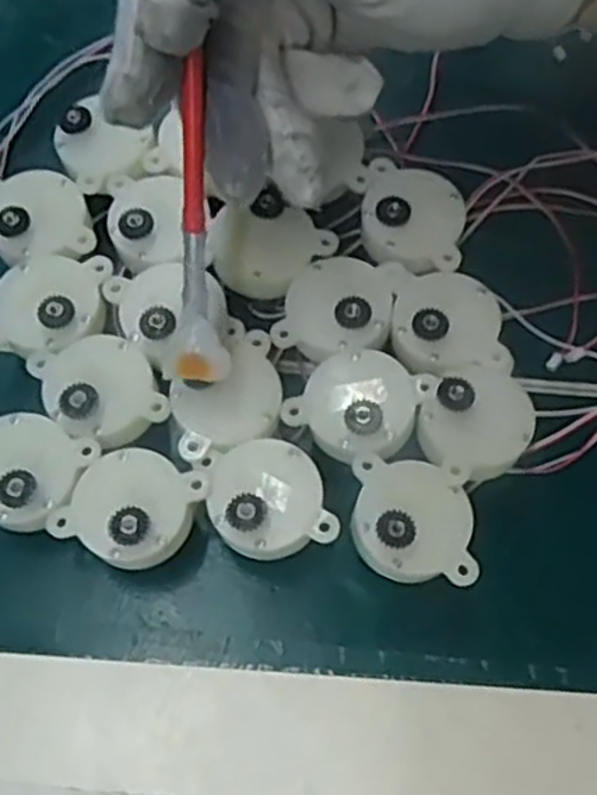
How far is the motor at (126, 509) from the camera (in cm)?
25.4
